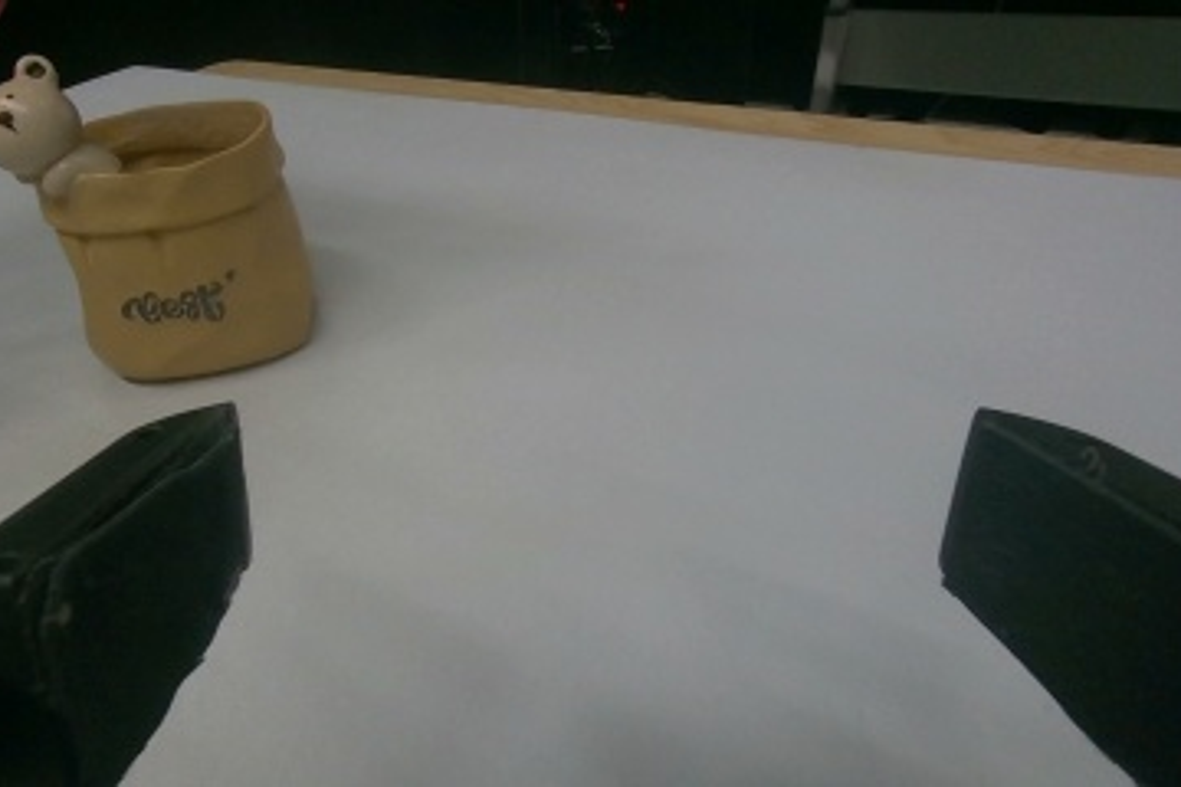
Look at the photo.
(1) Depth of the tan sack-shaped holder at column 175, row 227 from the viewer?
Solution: 22.0 centimeters
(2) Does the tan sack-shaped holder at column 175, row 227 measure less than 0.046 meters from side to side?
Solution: no
